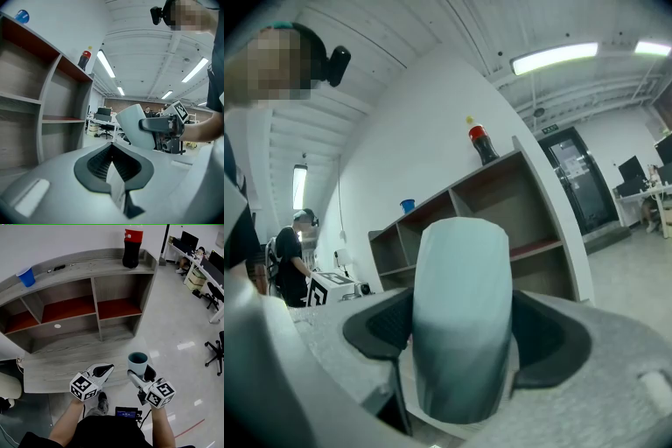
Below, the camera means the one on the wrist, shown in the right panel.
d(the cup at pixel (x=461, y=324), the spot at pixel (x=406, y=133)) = 0.987 m
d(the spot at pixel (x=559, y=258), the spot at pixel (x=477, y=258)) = 0.461 m
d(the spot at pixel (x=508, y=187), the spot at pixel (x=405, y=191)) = 0.565 m
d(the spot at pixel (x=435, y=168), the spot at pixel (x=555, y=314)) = 0.671 m
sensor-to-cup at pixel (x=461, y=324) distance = 0.060 m
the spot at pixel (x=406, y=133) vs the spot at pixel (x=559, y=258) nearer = The spot at pixel (x=559, y=258)
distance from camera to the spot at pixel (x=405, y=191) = 0.751 m
